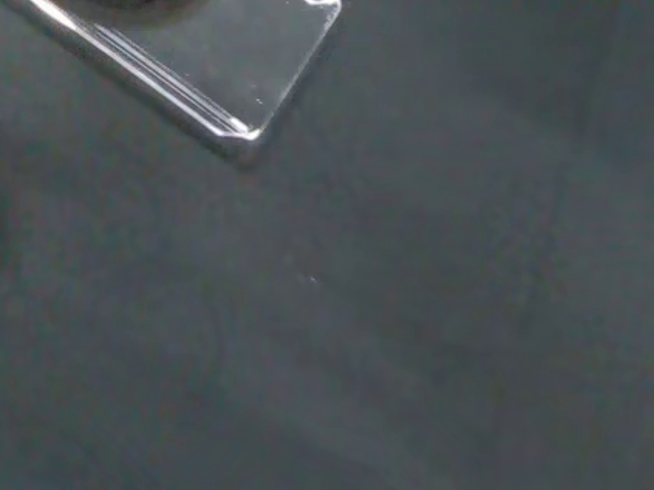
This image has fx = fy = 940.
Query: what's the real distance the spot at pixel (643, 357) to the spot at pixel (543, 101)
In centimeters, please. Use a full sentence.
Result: The real-world distance between the spot at pixel (643, 357) and the spot at pixel (543, 101) is approximately 13.7 centimeters.
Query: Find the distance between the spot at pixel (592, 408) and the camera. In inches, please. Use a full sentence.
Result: The estimated depth of the spot at pixel (592, 408) from the camera is 16.1 inches.
